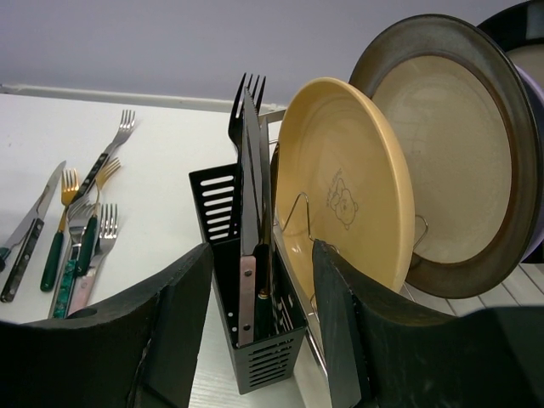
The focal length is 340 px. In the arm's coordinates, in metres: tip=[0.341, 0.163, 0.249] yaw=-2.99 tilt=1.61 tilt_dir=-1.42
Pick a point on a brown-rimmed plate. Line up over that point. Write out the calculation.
Brown-rimmed plate: pixel (448, 91)
Spot straight below the gripper: (281, 373)
Gap right in the image ≈ 0.134 m
Gap up in the image ≈ 0.142 m
Image right, in the arm's axes = (cos(yaw), sin(yaw)) = (cos(-2.99), sin(-2.99)) = (-0.989, -0.151)
Image up, in the arm's axes = (-sin(yaw), cos(yaw)) = (0.151, -0.989)
Move = gap right × image right + gap up × image up = 0.134 × (-0.989, -0.151) + 0.142 × (0.151, -0.989) = (-0.111, -0.161) m
New position = tip + move = (0.341, 0.163) + (-0.111, -0.161) = (0.230, 0.002) m
Distance to move = √((-0.111)² + (-0.161)²) = 0.196 m
Already lined up (within 0.02 m)? 0.196 ≥ 0.02, so no
